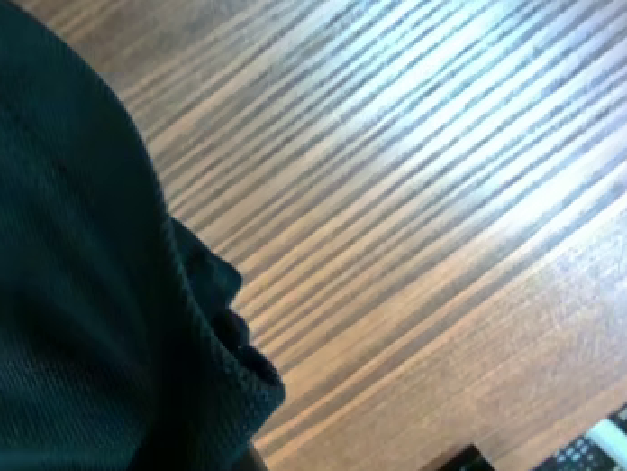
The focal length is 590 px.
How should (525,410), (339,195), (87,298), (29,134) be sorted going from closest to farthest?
(29,134) < (87,298) < (339,195) < (525,410)

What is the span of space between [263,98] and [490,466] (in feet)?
0.727

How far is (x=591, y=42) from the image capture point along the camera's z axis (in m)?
0.200

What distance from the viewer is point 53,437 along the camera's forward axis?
17.2 cm

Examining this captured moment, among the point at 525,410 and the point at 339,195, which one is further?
the point at 525,410

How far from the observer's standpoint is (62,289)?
15.8 cm

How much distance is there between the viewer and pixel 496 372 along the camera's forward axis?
0.275 meters

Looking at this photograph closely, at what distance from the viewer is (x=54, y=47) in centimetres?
12.8

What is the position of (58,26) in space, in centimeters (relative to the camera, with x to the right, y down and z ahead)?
(-5.9, -4.9, 12.6)

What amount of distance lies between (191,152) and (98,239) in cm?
3.5

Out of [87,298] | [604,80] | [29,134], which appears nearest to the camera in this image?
[29,134]

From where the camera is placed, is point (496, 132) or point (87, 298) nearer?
point (87, 298)

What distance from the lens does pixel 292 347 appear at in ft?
0.696

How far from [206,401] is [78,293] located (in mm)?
87

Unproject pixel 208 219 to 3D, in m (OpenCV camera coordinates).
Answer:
(-0.031, -0.005, 0.170)

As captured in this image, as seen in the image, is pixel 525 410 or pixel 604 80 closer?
pixel 604 80

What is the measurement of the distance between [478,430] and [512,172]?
13.9 cm

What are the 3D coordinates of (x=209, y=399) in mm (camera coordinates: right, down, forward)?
(-16, 25, 90)

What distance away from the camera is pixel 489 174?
0.211m

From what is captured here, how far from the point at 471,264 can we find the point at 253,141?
10.6 centimetres

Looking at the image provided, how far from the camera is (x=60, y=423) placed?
17.1 cm

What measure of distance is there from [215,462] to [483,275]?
0.182 meters

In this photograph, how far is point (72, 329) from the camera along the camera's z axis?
165 mm
